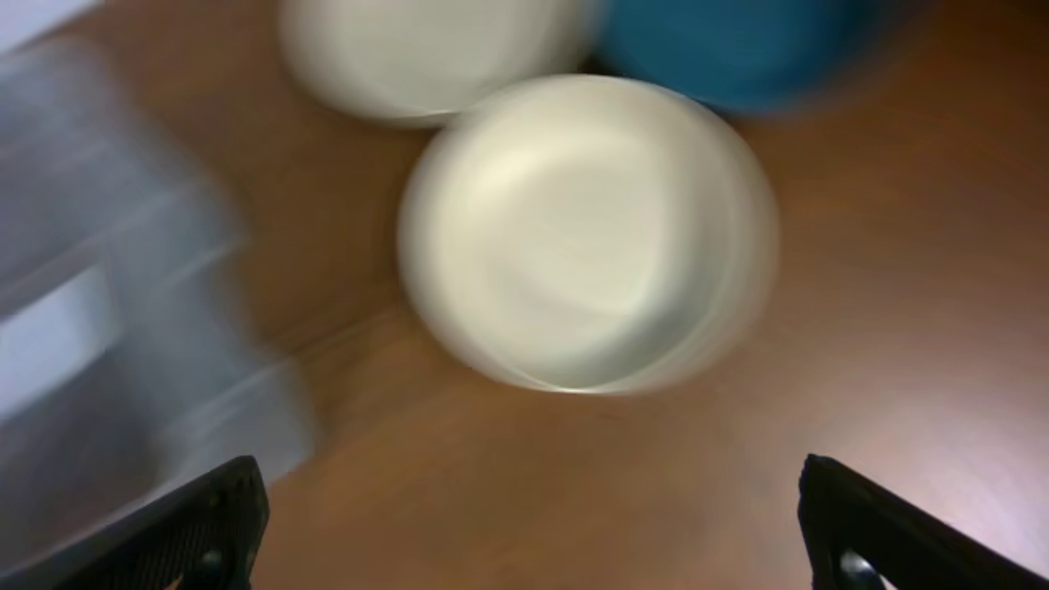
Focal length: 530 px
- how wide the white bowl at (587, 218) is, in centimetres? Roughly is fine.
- 26 centimetres
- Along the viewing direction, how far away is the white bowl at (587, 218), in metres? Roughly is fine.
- 0.37 metres
